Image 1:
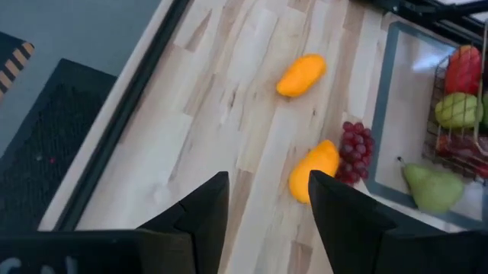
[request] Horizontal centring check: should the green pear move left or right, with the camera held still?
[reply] left
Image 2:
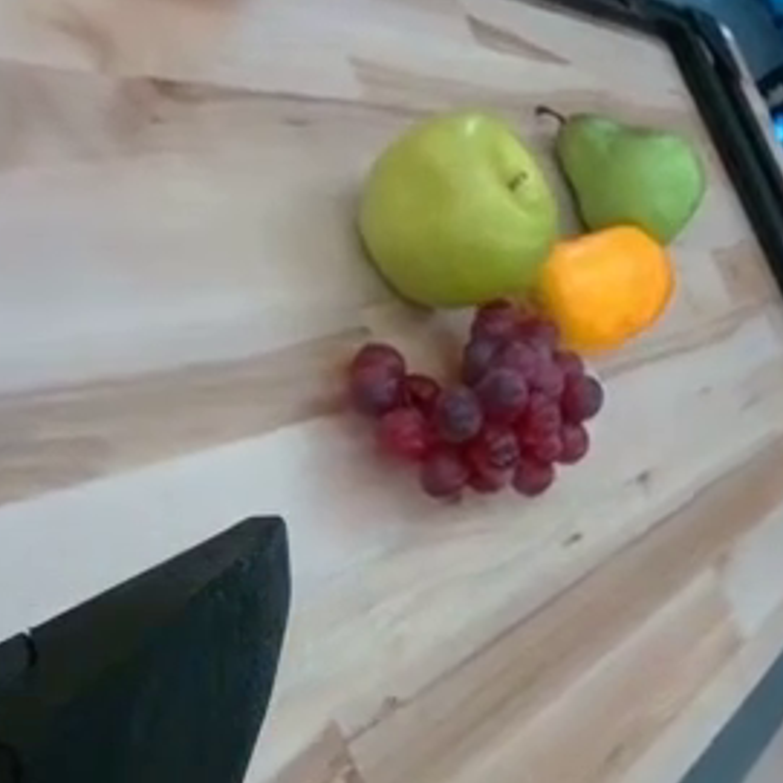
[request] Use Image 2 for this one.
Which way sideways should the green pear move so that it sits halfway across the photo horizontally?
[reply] left
